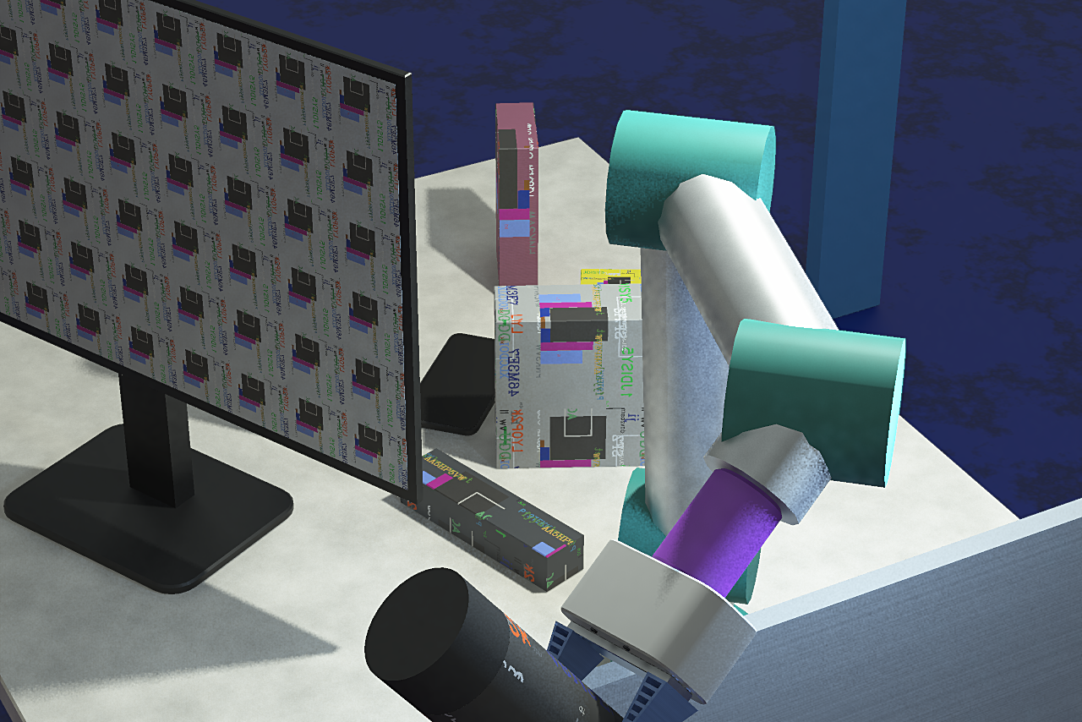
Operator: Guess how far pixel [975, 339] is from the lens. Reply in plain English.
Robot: The estimated depth of pixel [975, 339] from the camera is 13.5 ft.
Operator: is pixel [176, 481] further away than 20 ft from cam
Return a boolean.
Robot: False
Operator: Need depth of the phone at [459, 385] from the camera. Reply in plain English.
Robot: From the lens, the phone at [459, 385] is about 8.0 ft away.
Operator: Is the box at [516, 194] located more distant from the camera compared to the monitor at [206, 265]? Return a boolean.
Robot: True
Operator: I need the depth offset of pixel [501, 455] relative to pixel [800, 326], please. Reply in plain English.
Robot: The difference in camera distance, pixel [501, 455] minus pixel [800, 326], is 2.3 ft.
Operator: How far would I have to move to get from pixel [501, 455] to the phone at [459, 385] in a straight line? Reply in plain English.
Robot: Pixel [501, 455] and the phone at [459, 385] are 0.4 ft apart.
